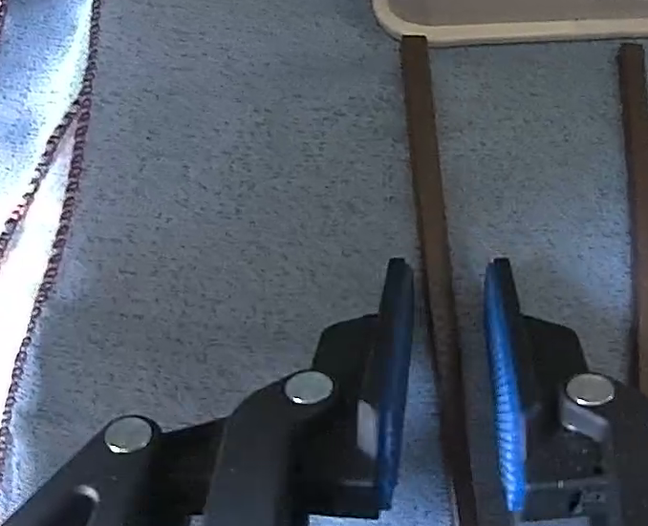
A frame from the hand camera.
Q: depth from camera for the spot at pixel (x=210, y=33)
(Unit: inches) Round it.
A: The depth is 6 inches.
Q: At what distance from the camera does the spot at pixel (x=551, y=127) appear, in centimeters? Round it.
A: I'd say 14 centimeters.
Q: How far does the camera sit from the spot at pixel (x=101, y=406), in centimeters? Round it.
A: It's 13 centimeters away.
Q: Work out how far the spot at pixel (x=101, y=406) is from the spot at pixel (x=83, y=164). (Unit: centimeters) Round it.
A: ~6 centimeters
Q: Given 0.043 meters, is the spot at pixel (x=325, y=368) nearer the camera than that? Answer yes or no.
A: no
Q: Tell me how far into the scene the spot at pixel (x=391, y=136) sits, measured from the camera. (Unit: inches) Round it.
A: Somewhere near 6 inches.
